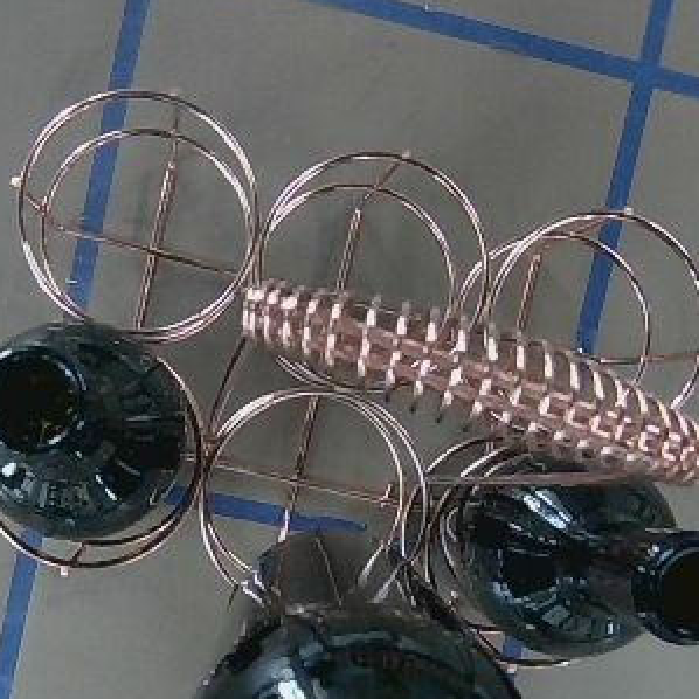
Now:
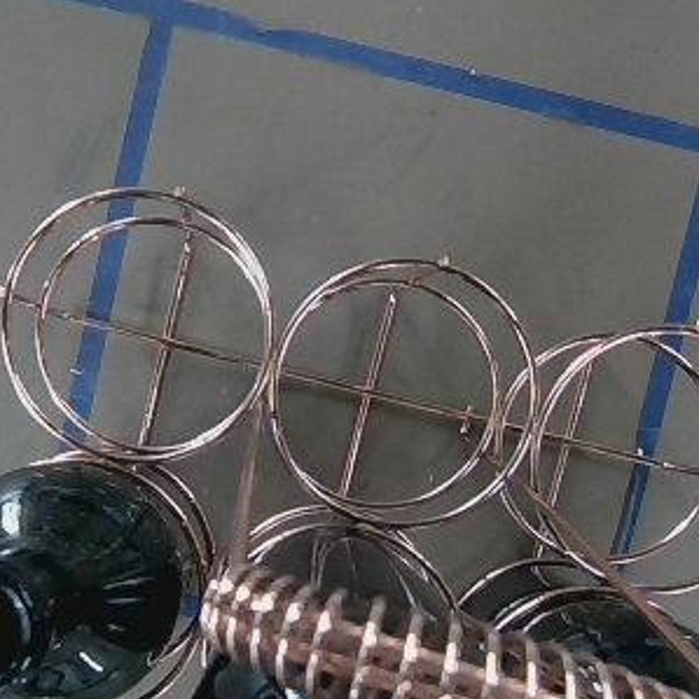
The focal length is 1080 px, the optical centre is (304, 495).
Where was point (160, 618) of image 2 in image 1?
[166, 456]
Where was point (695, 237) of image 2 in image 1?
[625, 156]
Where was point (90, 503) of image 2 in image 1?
[106, 350]
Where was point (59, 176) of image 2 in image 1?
[53, 101]
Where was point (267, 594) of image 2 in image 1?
[292, 302]
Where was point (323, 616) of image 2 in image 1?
[336, 314]
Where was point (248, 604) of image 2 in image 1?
[278, 309]
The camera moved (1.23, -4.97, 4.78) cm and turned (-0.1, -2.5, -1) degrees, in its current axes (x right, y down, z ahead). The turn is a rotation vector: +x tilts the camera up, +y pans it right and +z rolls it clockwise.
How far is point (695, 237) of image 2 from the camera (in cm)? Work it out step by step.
Match in image 1: (625, 156)
Lens distortion: small
Without the rotation = (625, 156) rotated by (0.1, 2.5, 1) degrees = (683, 155)
Parallax in y = 155 - 237 = -82 px
Pixels from centre = 155 - 495 = -340 px
Depth = (focal length * move down - pixels from centre * move ahead) / parallax = (1080 * (-4.97) - (-340) * 4.78) / (-82) = (-5367.6 - (-1625.2)) / (-82) = -3742.4 / (-82) = 45.6 cm
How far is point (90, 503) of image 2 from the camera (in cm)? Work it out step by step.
Match in image 1: (106, 350)
Lens distortion: small
Without the rotation = (106, 350) rotated by (0.1, 2.5, 1) degrees = (157, 346)
Parallax in y = 346 - 503 = -157 px
Pixels from centre = 346 - 495 = -149 px
Depth = (focal length * move down - pixels from centre * move ahead) / parallax = (1080 * (-4.97) - (-149) * 4.78) / (-157) = (-5367.6 - (-712.22)) / (-157) = -4655.38 / (-157) = 29.7 cm
